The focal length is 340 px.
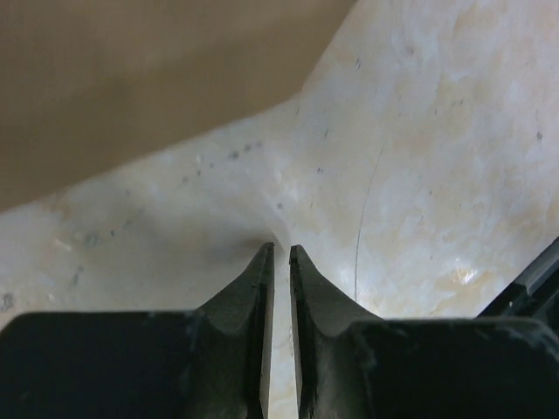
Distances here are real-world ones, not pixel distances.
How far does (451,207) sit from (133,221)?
169mm

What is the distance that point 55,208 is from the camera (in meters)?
0.120

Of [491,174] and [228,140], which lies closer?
[228,140]

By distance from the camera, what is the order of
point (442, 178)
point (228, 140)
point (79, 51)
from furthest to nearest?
1. point (442, 178)
2. point (228, 140)
3. point (79, 51)

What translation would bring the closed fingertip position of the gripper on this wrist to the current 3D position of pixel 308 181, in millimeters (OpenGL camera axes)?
(10, 32, -8)

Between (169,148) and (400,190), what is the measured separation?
0.383 ft

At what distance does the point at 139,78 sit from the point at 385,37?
0.359 ft

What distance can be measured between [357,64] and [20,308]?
167 mm

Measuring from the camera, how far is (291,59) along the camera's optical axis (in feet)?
0.463

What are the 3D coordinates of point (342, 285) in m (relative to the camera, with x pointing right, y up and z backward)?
(0.031, -0.040, -0.179)

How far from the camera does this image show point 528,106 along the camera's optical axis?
0.669ft

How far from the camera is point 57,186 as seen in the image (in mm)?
118

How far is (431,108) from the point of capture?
6.92 inches

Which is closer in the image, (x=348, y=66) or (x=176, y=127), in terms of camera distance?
(x=176, y=127)

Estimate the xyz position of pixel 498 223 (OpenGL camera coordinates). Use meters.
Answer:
(0.138, -0.008, -0.217)

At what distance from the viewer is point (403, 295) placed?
7.80 inches

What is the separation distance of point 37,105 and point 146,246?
0.061 m

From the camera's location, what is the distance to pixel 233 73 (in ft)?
0.437

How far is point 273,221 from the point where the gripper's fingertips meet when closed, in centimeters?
1.6

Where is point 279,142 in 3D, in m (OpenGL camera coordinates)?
(-0.002, 0.029, -0.147)

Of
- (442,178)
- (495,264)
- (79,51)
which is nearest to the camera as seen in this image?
(79,51)

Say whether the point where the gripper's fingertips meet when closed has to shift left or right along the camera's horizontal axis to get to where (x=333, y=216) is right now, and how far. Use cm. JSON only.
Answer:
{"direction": "right", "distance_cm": 2.3}

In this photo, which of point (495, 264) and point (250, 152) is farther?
point (495, 264)

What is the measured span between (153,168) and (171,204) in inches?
0.61

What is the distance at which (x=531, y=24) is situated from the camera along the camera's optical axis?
19.0 centimetres

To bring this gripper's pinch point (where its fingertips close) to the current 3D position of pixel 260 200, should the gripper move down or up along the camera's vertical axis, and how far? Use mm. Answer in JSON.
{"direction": "up", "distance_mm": 23}

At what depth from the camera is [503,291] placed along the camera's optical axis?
238 millimetres
